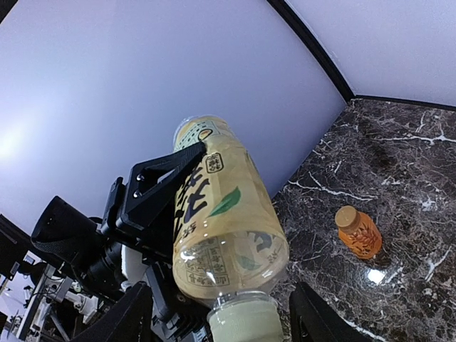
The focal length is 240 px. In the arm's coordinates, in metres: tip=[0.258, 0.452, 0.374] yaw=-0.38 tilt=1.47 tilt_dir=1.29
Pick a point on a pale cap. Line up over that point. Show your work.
Pale cap: at (246, 321)
Going straight down, the gripper lands at: (225, 297)
Gap right in the picture ≈ 0.006 m
Gap up in the picture ≈ -0.013 m
Picture right, in the arm's axes = (cos(yaw), sin(yaw)) = (cos(-0.38), sin(-0.38)) = (0.929, -0.371)
Picture up, in the arm's axes = (-sin(yaw), cos(yaw)) = (0.371, 0.929)
Move = gap right · picture right + gap up · picture up = 0.006 · (0.929, -0.371) + (-0.013) · (0.371, 0.929) = (0.001, -0.014) m
New position = tip + move = (0.258, 0.452) + (0.001, -0.014) = (0.259, 0.438) m
Distance to move = √(0.001² + (-0.014)²) = 0.014 m
Already lined up (within 0.02 m)? 0.014 < 0.02, so yes
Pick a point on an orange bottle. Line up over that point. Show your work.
Orange bottle: at (360, 231)
Going straight down, the gripper lands at: (225, 297)
Gap right in the picture ≈ 0.041 m
Gap up in the picture ≈ 0.179 m
Picture right, in the arm's axes = (cos(yaw), sin(yaw)) = (cos(-0.38), sin(-0.38)) = (0.929, -0.371)
Picture up, in the arm's axes = (-sin(yaw), cos(yaw)) = (0.371, 0.929)
Move = gap right · picture right + gap up · picture up = 0.041 · (0.929, -0.371) + 0.179 · (0.371, 0.929) = (0.104, 0.151) m
New position = tip + move = (0.258, 0.452) + (0.104, 0.151) = (0.362, 0.603) m
Distance to move = √(0.104² + 0.151²) = 0.183 m
Already lined up (within 0.02 m)? 0.183 ≥ 0.02, so no
